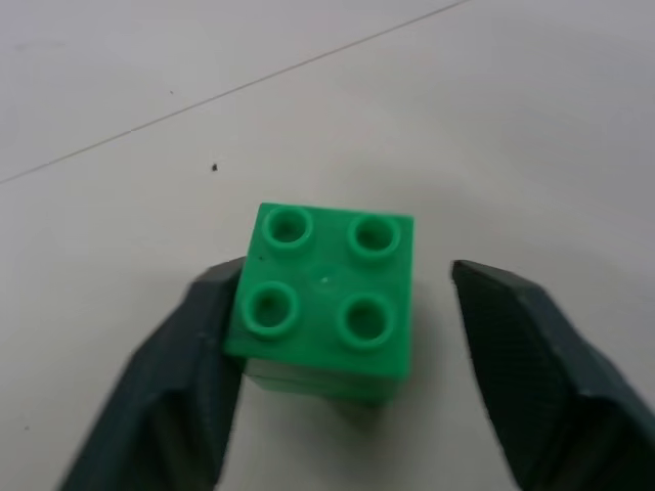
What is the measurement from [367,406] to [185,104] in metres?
0.14

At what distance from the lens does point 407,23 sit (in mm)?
189

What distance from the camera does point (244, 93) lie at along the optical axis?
0.569 ft

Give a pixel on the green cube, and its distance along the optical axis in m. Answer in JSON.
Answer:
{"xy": [324, 297], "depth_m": 0.077}

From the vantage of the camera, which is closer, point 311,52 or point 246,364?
point 246,364

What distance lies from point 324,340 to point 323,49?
15.6 centimetres

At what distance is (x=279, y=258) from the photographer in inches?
3.27

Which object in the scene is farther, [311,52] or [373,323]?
[311,52]

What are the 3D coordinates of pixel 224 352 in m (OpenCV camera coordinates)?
(-0.019, 0.019, 0.074)

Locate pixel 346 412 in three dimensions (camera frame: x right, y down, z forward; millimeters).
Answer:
(5, 40, 96)

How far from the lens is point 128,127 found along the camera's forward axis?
16.9cm

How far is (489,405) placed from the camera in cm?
8.1

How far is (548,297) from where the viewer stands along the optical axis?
74 millimetres

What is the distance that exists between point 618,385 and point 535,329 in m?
0.01

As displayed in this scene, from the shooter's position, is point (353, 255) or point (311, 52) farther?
point (311, 52)

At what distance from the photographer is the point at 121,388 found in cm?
6.2

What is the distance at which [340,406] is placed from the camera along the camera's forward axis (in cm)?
9.7

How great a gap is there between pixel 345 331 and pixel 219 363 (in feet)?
0.07
